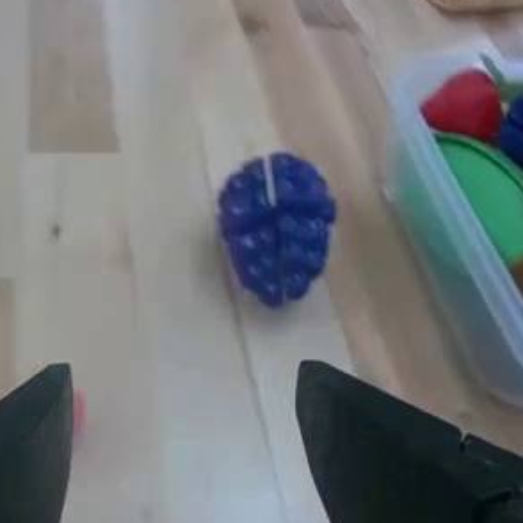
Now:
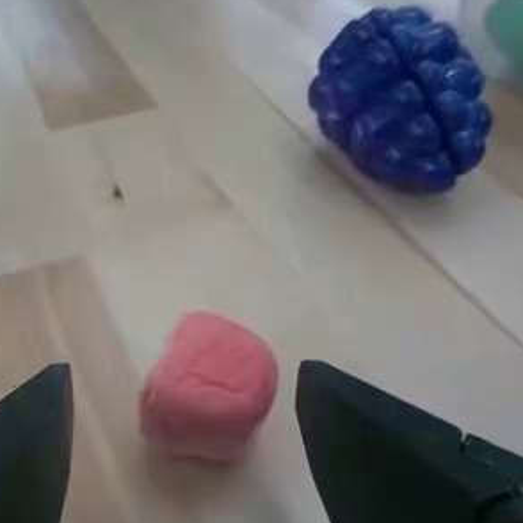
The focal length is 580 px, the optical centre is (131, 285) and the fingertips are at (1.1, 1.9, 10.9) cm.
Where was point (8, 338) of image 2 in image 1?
out of view
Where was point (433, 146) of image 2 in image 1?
[275, 277]
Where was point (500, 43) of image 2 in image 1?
[399, 181]
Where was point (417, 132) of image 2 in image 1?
[267, 264]
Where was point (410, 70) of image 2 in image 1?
[275, 219]
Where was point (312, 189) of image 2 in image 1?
[197, 270]
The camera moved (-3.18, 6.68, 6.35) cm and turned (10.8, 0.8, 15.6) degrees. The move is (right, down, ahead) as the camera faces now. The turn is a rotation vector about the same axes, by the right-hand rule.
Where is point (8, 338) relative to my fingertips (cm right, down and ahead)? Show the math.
Same point in image 1: out of view, so can't triangulate
Depth by eye: about 15.8 cm
Right of the camera = (x - centre x) * depth / focal length = (8 - 131) * 15.8 / 580 = -3.4 cm
Down from the camera = (y - centre y) * depth / focal length = (338 - 285) * 15.8 / 580 = 1.4 cm
Offset = (right, down, depth) - fingertips = (-3.4, 1.4, 15.8) - (1.1, 1.9, 10.9) = (-4.5, -0.5, 4.9) cm
If I closed now, would that point be between the fingertips? no
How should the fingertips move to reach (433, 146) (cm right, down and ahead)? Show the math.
Same point in image 1: (275, 277)
Lens distortion: small
With the camera's turn undone = (275, 277) rotated by (-10.8, -0.8, -15.6) degrees = (275, 348)
Parallax in y = 348 - 146 = 202 px
Pixels from centre = 348 - 285 = 63 px
Depth = (focal length * move down - pixels from centre * move ahead) / parallax = (580 * 6.68 - 63 * 6.35) / 202 = (3874.4 - 400.05) / 202 = 3474.35 / 202 = 17.2 cm
Right of the camera = (x - centre x) * depth / focal length = (433 - 131) * 17.2 / 580 = 9.0 cm
Down from the camera = (y - centre y) * depth / focal length = (146 - 285) * 17.2 / 580 = -4.1 cm
Offset = (right, down, depth) - fingertips = (9.0, -4.1, 17.2) - (1.1, 1.9, 10.9) = (7.9, -6.0, 6.3) cm
If I closed now, would that point be between the fingertips? no
